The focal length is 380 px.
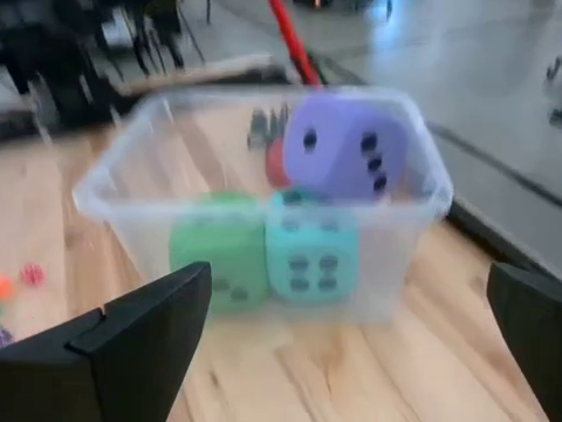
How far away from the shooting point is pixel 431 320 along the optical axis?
1.108 ft

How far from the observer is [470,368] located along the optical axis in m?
0.300

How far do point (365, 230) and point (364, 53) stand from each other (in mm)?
3639

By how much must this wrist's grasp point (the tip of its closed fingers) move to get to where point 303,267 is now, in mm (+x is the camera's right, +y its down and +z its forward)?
(-3, 24, 179)

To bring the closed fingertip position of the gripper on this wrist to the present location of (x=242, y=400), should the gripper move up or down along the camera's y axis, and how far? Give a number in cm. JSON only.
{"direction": "down", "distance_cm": 12.8}

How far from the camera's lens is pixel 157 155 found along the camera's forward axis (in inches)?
14.62

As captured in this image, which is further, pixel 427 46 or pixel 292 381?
pixel 427 46

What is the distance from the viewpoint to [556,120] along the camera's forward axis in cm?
236.7

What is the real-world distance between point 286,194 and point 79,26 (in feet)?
1.111

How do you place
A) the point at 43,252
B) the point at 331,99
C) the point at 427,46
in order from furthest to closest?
1. the point at 427,46
2. the point at 43,252
3. the point at 331,99

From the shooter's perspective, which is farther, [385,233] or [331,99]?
[331,99]

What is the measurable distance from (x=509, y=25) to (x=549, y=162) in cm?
287.8

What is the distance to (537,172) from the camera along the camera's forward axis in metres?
1.942

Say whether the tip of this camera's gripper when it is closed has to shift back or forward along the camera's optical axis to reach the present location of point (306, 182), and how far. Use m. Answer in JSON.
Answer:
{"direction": "forward", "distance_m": 0.204}

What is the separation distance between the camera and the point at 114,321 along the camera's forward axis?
0.072m

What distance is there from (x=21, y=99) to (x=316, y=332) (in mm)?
717

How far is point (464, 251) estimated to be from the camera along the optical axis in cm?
39.9

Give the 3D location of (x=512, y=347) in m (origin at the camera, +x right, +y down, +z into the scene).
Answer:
(0.059, 0.035, 0.091)

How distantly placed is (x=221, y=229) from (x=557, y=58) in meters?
4.001

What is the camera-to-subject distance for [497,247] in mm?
384

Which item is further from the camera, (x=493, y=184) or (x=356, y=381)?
(x=493, y=184)

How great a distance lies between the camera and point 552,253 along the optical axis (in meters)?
1.496

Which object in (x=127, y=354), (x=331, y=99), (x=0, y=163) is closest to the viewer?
(x=127, y=354)

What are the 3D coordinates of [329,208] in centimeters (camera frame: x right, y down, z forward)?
(3.1, -0.2, 23.6)

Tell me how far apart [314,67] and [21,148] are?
471 mm

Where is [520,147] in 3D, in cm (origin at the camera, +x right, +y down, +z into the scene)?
(143.4, -38.3, 214.8)

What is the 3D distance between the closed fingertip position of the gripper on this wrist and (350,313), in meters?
0.238
